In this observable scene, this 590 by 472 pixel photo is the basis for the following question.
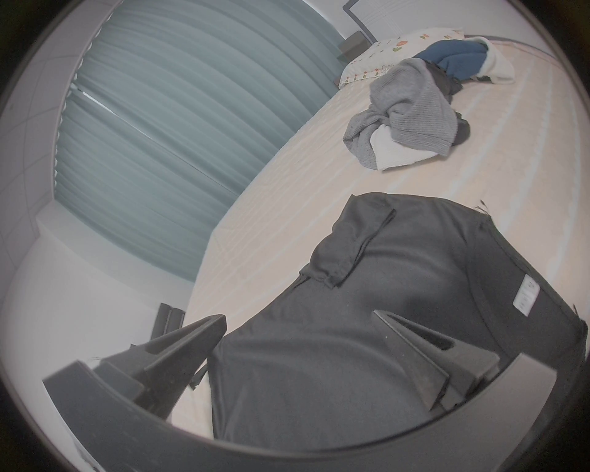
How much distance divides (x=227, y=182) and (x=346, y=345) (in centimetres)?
155.4

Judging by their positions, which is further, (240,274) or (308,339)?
(240,274)

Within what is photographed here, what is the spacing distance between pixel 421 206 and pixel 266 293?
0.32m

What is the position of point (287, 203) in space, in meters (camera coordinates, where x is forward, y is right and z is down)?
(0.478, -0.020, -0.099)

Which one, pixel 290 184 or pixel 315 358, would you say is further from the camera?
pixel 290 184

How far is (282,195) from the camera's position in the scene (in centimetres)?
54.5

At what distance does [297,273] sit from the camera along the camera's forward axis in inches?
11.42

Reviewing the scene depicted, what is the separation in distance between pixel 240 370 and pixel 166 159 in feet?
5.58

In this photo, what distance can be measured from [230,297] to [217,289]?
159 millimetres

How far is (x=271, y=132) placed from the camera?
117.9cm

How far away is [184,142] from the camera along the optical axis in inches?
42.86

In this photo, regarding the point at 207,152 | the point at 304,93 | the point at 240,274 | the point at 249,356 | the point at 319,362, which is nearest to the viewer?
the point at 319,362

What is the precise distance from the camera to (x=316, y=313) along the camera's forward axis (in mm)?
207

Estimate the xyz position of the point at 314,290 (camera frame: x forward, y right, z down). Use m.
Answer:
(0.231, 0.030, 0.081)

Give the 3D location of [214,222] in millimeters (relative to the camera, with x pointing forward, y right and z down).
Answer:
(1664, -888, -160)

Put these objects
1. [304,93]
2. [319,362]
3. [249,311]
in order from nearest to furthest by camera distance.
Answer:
[319,362] → [249,311] → [304,93]

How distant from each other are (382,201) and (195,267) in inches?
101.55

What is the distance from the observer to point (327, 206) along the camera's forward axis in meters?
0.32

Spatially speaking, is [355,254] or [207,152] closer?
[355,254]

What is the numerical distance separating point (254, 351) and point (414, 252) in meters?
0.30

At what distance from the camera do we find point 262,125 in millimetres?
1134

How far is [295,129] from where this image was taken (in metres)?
1.18

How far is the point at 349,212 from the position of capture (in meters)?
0.23
